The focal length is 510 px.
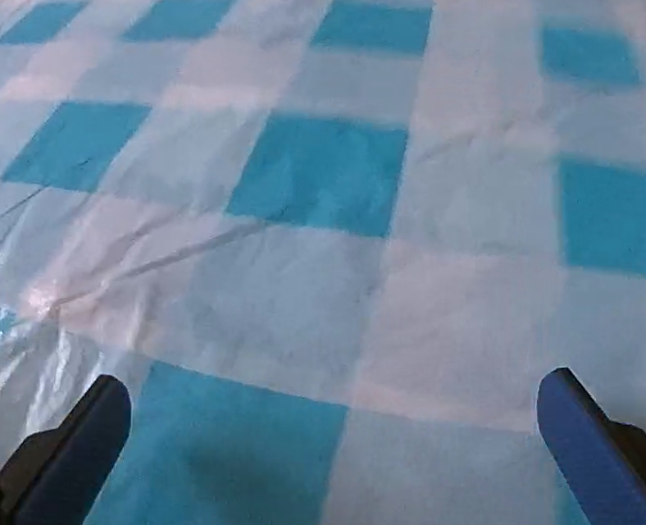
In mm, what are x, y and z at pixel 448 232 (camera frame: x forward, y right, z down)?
(167, 42, -10)

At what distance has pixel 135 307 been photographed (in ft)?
0.52

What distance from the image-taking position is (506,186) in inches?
6.95

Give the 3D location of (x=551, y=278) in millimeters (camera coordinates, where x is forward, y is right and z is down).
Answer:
(152, 74, 6)

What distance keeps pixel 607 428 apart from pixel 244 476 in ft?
0.29

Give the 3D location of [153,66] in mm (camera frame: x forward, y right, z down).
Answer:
(240, -89, -101)

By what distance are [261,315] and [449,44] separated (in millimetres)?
171

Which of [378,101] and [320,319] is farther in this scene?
[378,101]

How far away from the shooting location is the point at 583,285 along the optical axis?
0.489 ft

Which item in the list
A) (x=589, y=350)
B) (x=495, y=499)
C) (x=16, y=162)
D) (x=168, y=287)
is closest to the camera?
(x=495, y=499)

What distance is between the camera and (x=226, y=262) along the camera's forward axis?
166mm

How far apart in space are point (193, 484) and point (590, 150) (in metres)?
0.19

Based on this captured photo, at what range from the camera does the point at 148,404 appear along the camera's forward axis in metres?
0.14

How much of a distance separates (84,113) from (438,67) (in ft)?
0.57

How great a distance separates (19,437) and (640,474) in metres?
0.16

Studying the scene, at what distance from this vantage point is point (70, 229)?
0.588ft

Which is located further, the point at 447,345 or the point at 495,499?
the point at 447,345

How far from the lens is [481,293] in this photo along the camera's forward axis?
15.2 centimetres

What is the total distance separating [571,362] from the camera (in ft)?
0.44

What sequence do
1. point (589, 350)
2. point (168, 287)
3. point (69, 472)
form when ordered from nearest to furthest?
point (69, 472)
point (589, 350)
point (168, 287)

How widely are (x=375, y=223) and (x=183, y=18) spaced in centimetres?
19.3

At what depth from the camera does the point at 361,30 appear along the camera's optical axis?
246mm

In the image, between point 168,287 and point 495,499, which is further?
point 168,287
